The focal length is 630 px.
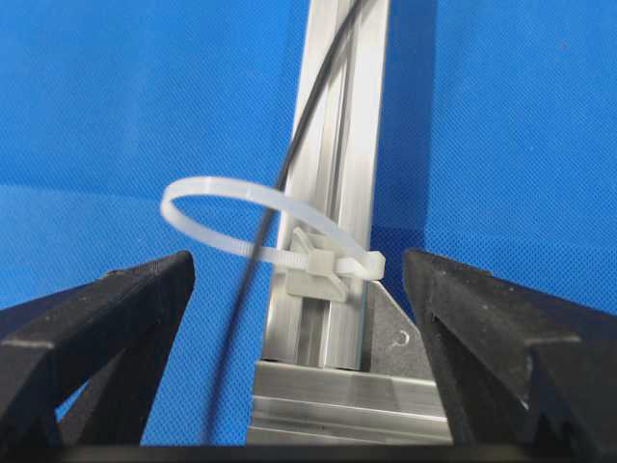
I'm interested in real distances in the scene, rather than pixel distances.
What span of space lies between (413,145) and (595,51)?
9.0cm

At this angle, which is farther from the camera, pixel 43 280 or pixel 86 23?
pixel 86 23

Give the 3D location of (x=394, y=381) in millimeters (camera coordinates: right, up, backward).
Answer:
(26, -41, -183)

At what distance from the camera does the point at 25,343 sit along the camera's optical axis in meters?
0.081

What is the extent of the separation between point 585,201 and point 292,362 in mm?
130

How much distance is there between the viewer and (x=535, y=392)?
8.1cm

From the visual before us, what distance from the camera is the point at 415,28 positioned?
264mm

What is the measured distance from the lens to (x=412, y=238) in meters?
0.229

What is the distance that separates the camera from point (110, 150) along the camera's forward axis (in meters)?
0.240

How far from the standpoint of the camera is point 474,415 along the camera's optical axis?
4.60 inches

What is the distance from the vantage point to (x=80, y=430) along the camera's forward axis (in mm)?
104

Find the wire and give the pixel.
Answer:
(253,262)

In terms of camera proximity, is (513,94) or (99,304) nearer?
(99,304)

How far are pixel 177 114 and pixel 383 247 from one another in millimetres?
96

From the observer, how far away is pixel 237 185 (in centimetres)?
14.7

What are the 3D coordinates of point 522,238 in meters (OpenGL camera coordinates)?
(0.079, 0.001, -0.229)

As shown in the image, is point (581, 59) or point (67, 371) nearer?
point (67, 371)

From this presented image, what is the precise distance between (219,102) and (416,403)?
5.48 inches
